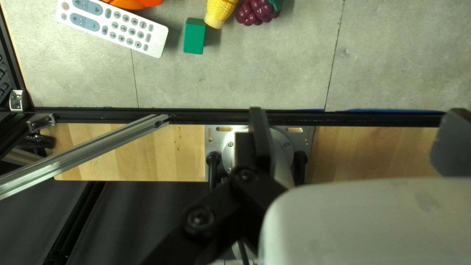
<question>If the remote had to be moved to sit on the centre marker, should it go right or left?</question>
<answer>Right.</answer>
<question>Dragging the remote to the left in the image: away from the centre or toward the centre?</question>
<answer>Away from the centre.</answer>
